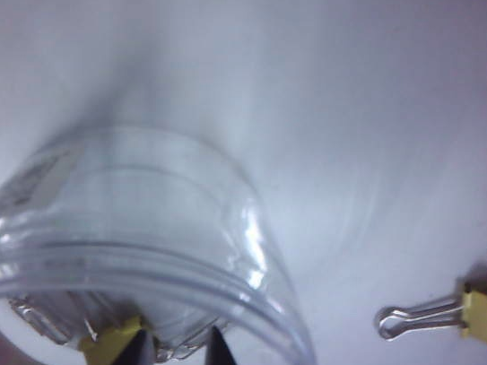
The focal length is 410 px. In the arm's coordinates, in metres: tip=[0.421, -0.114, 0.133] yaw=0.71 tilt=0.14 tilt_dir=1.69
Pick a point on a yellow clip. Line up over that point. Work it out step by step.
Yellow clip: pixel (110, 343)
Going straight down, the gripper lands at: (183, 234)
Offset right in the image ~ -0.027 m
Offset up in the image ~ -0.042 m
Image right, in the arm's axes = (cos(yaw), sin(yaw)) = (cos(0.71), sin(0.71)) = (0.758, 0.652)
Image up, in the arm's axes = (-sin(yaw), cos(yaw)) = (-0.652, 0.758)
Move = offset right * image right + offset up * image up = -0.027 * (0.758, 0.652) + (-0.042) * (-0.652, 0.758) = (0.007, -0.049) m
Goal = tip + move = (0.421, -0.114) + (0.007, -0.049) = (0.428, -0.163) m
Length of the move = sqrt(0.007**2 + (-0.049)**2) = 0.049 m
Already lined up (within 0.02 m)? 0.049 >= 0.02, so no
